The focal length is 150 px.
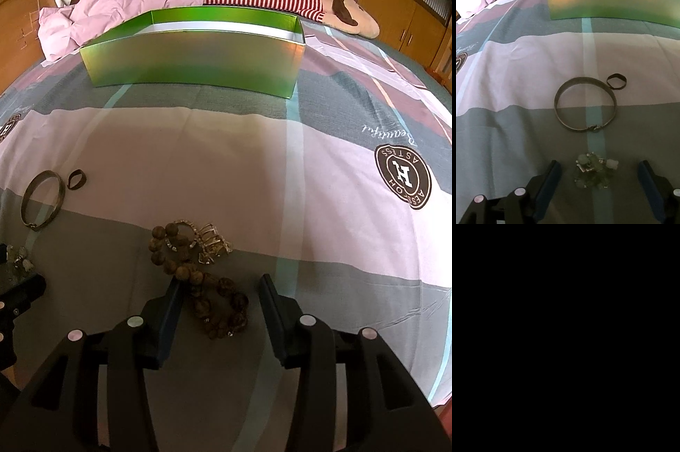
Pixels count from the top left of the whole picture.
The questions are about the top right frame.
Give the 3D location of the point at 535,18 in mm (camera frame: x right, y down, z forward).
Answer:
(-74, -185, 254)

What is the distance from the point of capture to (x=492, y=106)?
16.1cm

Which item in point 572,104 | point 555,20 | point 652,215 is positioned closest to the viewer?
point 652,215

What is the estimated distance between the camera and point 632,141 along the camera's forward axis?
0.122 metres

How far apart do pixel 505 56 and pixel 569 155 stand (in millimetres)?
172

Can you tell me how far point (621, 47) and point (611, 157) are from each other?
146mm

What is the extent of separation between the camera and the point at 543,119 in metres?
0.145

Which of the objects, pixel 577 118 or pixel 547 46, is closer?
pixel 577 118

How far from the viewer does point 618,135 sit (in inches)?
4.99

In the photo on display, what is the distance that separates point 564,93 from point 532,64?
0.067 meters

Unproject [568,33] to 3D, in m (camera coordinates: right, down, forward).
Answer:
(-0.005, -0.120, 0.209)

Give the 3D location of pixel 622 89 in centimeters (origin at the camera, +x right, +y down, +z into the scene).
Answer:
(5.6, -2.4, 14.9)

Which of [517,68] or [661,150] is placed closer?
[661,150]

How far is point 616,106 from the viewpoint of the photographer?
0.457 ft

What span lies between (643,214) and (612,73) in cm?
14.6

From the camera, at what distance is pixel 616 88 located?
150mm

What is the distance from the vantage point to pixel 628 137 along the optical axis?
0.125 meters

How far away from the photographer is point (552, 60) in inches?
7.21

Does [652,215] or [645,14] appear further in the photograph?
[645,14]

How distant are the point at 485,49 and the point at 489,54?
2.4 centimetres

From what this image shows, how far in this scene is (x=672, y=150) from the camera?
0.364 ft

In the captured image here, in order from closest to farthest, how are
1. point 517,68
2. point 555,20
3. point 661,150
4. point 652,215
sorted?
1. point 652,215
2. point 661,150
3. point 517,68
4. point 555,20
